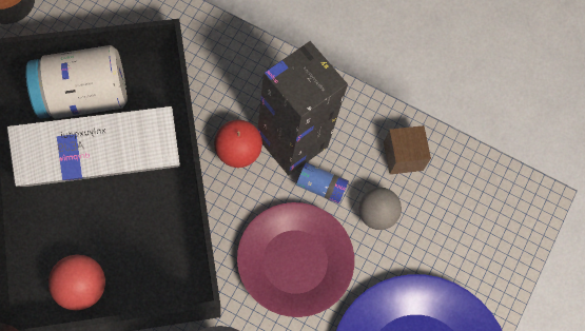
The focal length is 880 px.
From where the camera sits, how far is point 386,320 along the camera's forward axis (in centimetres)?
109.2

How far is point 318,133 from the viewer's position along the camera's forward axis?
1.080 metres

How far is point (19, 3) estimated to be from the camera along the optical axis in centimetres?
117.0

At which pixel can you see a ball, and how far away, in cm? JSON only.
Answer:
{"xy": [379, 208], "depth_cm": 109.2}

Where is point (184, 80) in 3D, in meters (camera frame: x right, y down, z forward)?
(-0.136, -0.107, 1.108)

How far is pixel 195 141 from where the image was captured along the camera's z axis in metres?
1.081

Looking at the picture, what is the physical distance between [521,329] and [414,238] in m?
0.732

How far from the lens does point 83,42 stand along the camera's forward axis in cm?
114.0

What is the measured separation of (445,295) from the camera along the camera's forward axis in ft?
3.606

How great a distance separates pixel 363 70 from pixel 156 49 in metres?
0.822

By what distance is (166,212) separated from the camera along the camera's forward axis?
112.1cm

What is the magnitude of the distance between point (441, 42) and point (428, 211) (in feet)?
2.957

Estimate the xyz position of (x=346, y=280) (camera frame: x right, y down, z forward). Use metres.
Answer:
(0.067, 0.144, 1.093)

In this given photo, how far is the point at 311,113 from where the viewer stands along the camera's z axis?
38.80 inches

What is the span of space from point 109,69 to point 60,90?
2.56 inches
